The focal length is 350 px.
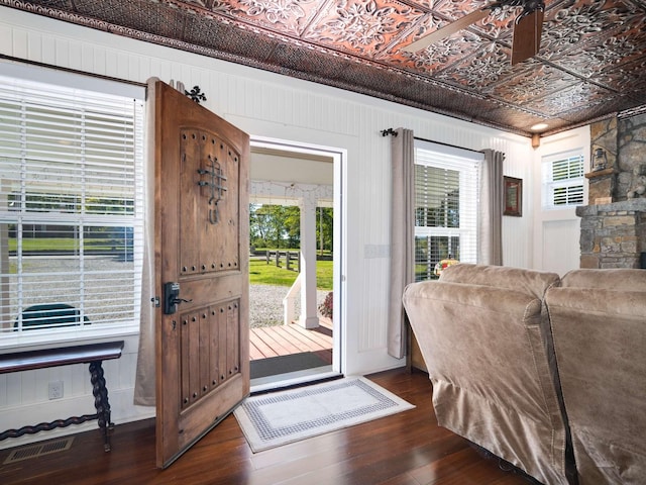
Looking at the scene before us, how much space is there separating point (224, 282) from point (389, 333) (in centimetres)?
183

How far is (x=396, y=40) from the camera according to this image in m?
2.60

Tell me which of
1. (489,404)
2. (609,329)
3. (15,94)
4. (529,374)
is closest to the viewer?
(609,329)

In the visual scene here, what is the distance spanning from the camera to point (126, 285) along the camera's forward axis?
2.52 meters

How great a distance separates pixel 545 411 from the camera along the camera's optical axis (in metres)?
1.60

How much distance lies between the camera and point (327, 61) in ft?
9.48

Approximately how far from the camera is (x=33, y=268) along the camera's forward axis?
2271 millimetres

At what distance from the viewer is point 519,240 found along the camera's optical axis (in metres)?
4.70

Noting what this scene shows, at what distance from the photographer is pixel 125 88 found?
245 cm

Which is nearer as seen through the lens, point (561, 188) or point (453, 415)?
point (453, 415)

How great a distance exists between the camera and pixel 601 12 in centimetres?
225

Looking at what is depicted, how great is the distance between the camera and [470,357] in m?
1.79

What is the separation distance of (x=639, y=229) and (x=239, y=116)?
4389mm

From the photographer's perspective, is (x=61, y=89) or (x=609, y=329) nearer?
(x=609, y=329)

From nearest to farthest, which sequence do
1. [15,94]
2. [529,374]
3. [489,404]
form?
1. [529,374]
2. [489,404]
3. [15,94]

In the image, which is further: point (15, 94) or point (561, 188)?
point (561, 188)

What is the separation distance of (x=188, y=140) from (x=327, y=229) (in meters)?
4.87

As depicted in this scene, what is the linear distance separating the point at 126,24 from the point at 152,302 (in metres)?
1.91

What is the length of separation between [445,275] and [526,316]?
603mm

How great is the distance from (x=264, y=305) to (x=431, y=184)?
379 centimetres

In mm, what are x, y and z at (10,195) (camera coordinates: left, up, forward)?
(1995, 300, 2205)

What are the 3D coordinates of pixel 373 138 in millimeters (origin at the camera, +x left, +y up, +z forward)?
(-523, 1061, 3541)

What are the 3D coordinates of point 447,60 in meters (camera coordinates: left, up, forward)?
(-1.05, 1.54, 2.92)
